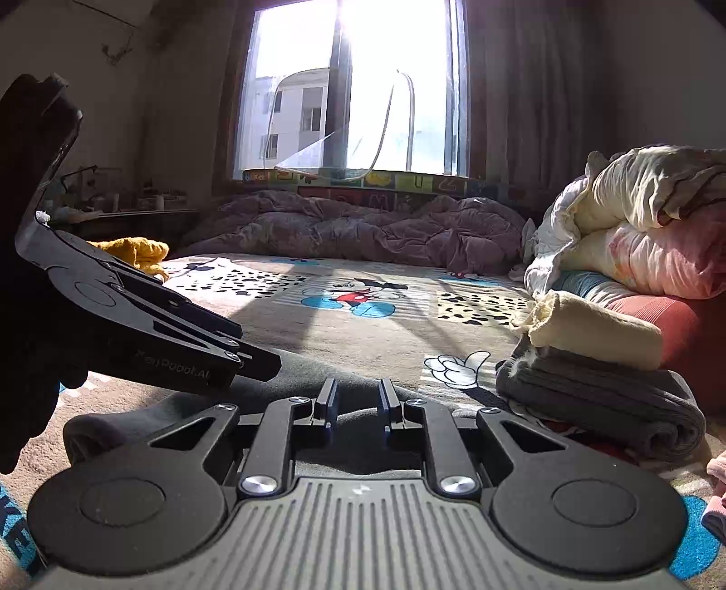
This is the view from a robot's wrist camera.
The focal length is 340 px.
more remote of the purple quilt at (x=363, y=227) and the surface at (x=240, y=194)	surface at (x=240, y=194)
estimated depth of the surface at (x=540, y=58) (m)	1.21
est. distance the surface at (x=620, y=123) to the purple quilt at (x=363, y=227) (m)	1.50
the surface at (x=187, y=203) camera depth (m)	1.82
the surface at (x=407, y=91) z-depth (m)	1.49
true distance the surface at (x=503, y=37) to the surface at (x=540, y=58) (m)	0.23
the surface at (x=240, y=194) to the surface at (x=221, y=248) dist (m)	0.55
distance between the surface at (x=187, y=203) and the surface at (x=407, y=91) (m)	1.43
